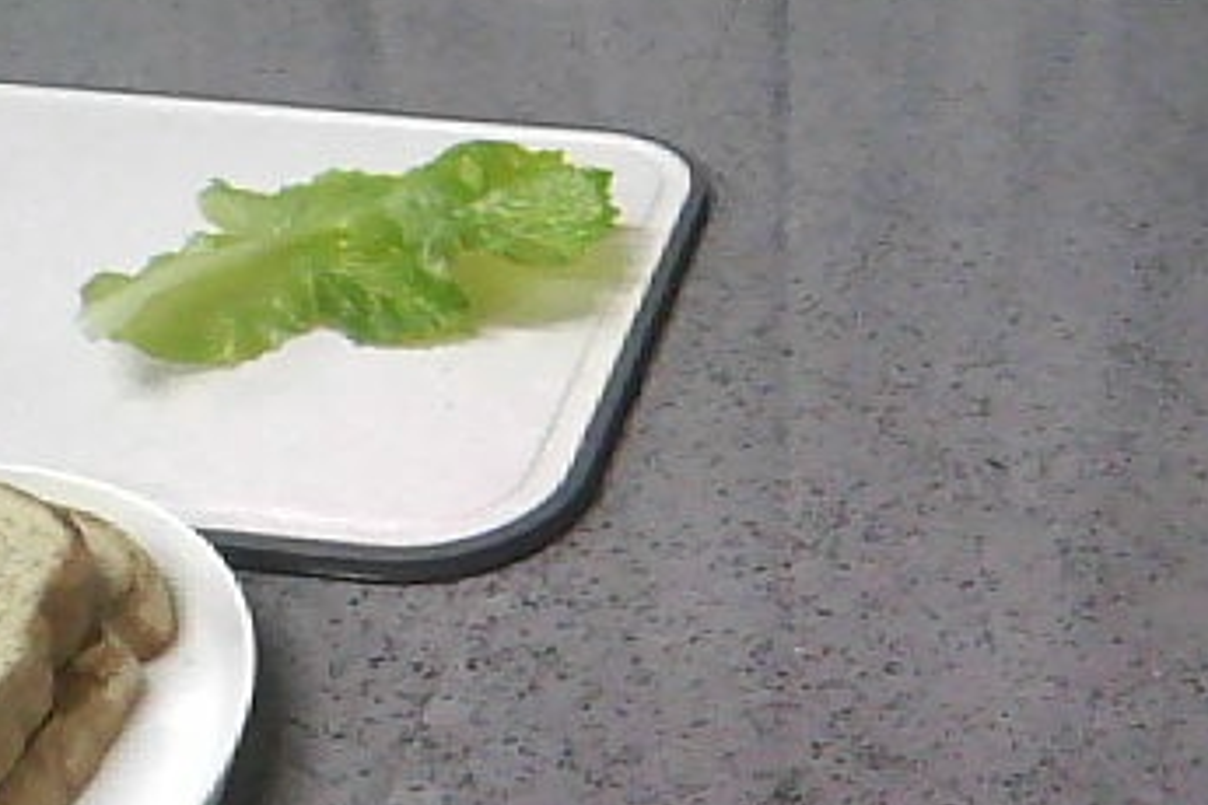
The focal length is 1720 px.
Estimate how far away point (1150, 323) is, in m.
0.523
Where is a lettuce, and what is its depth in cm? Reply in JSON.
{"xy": [379, 257], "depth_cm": 50.5}
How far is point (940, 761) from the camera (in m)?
0.374
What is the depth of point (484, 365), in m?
0.488
